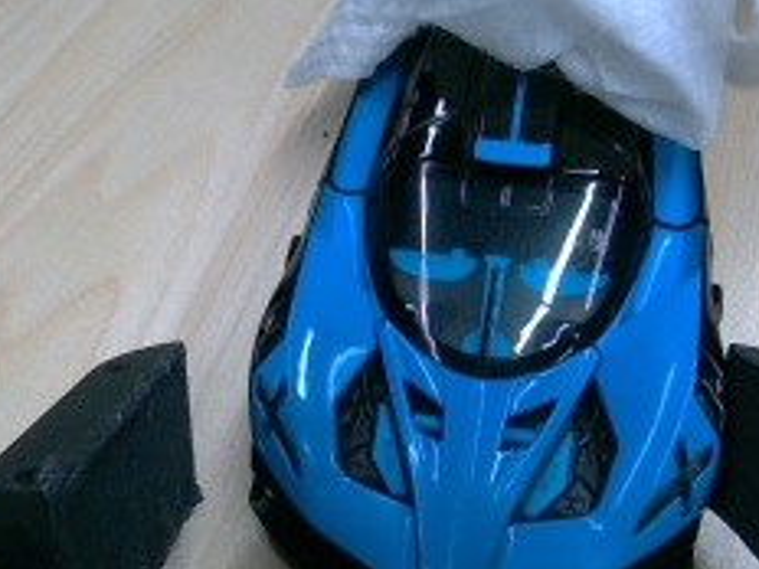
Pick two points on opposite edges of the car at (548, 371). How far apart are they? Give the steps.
True span ≈ 5.9 cm
Edge pixels: (278, 287), (721, 426)
Span in pixels = √((721 − 278)² + (426 − 287)²) = 464 px
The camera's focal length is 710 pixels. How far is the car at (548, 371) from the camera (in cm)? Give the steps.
Distance from the camera = focal length × true span / span in pixels = 710 × 5.9 / 464 = 9.0 cm
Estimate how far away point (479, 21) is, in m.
0.10
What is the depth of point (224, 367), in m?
0.13
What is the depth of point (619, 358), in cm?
8.8
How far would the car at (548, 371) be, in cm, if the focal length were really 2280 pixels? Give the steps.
Distance from the camera = focal length × true span / span in pixels = 2280 × 5.9 / 464 = 29.0 cm
